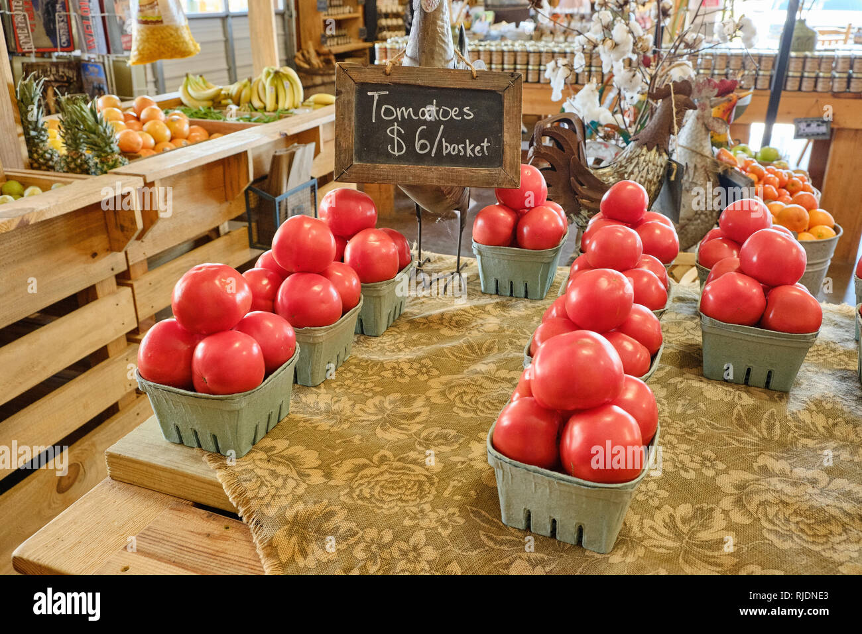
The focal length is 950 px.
<question>Give me the range from the camera to the bunch of bananas seen at <276, 89>.</question>
<answer>2.50 metres</answer>
<question>The metal rooster figurine seen at <626, 166> or the wire basket seen at <276, 211>, which one's closer?</question>
<answer>the metal rooster figurine</answer>
<question>Determine the distance from the wire basket seen at <276, 211> to the metal rooster figurine seen at <626, 166>.</question>
<answer>0.83 metres</answer>
